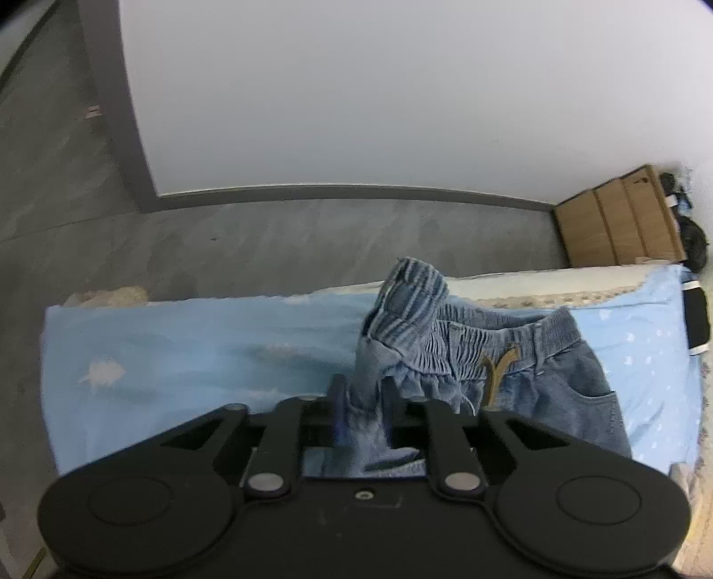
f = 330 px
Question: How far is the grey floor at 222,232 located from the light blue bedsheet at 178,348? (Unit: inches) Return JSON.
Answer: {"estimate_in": 24.8}

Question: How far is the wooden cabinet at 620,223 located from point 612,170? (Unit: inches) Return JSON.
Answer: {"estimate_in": 8.9}

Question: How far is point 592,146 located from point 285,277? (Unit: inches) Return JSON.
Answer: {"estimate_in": 39.2}

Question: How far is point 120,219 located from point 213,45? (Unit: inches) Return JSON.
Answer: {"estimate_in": 22.5}

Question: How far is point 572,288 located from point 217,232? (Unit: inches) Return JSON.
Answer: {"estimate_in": 31.5}

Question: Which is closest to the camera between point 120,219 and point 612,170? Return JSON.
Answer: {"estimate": "point 120,219"}

